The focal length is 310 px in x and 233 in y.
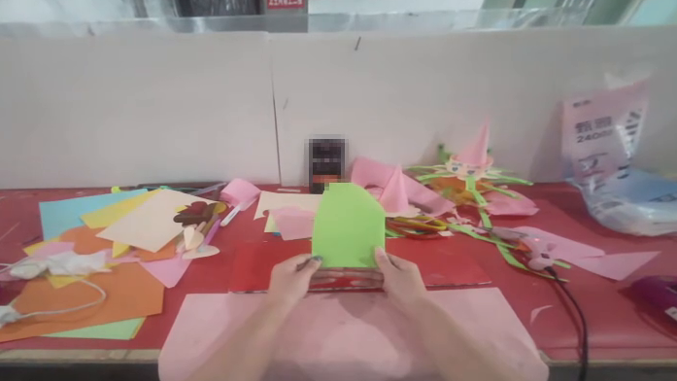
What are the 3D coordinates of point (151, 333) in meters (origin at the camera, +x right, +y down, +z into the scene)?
(-0.238, 0.240, 0.326)

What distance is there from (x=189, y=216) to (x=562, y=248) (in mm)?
698

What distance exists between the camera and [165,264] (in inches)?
18.20

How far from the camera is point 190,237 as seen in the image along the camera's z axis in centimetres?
51.9

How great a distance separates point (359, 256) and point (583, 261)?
0.402 meters

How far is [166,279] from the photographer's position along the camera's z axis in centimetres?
42.6

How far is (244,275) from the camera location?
44.8cm

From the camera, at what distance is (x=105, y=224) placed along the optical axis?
55.2 cm

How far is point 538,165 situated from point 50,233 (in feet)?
3.606

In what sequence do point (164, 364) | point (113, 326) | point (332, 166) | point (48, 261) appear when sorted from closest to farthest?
point (164, 364) < point (113, 326) < point (48, 261) < point (332, 166)

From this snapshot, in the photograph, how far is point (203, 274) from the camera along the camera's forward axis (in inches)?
17.59

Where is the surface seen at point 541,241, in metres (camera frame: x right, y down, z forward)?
(0.347, 0.123, 0.577)

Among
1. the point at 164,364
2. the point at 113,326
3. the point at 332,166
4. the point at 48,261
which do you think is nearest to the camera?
the point at 164,364

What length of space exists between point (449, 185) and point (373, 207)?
33.6 cm

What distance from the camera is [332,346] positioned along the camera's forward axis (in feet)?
1.104

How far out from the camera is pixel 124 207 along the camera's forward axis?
1.956 ft

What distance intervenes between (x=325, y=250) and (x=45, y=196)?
783 millimetres

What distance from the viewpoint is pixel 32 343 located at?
0.297 metres

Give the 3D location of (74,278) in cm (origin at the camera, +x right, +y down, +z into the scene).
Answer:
(-41.5, 17.9, 40.6)

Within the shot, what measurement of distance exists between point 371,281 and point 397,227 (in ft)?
0.717

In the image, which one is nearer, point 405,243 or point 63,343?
point 63,343

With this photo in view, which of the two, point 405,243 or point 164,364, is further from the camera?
point 405,243

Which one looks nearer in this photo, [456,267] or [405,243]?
[456,267]
